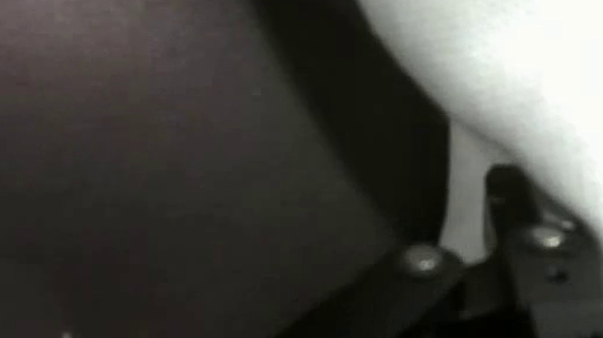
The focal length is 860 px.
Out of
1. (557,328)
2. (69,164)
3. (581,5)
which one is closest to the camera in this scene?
(557,328)

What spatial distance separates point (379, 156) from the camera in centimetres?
20.8

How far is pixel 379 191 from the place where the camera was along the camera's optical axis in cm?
20.9

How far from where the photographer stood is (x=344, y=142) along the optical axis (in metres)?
0.207

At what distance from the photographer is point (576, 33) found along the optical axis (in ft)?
0.423

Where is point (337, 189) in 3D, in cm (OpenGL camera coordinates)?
(0.9, -0.5, -20.7)

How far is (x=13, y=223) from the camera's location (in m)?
0.195

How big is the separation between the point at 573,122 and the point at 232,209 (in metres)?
0.094

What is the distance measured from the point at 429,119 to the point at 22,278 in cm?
9.7

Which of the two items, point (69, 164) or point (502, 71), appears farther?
point (69, 164)

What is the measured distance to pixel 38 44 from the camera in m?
0.191

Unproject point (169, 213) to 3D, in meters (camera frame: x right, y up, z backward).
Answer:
(-0.029, -0.010, -0.201)

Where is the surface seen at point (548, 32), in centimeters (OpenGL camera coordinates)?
(3.8, 2.1, -13.0)

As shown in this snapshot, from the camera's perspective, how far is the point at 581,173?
5.14 inches

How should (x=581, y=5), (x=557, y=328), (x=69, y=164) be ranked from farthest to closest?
(x=69, y=164) → (x=581, y=5) → (x=557, y=328)

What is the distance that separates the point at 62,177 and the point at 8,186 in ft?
0.035

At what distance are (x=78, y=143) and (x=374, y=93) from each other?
0.067 meters

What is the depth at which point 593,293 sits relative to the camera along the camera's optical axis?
4.40 inches

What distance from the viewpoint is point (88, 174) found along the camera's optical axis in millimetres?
197

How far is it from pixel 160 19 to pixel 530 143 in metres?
0.095
